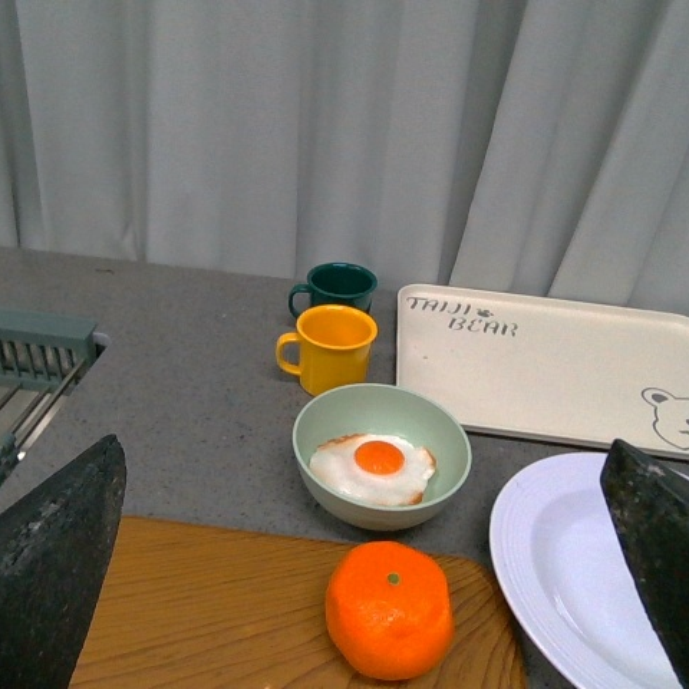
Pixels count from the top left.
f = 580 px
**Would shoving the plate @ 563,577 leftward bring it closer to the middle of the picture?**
Yes.

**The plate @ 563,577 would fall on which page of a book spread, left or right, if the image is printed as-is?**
Right.

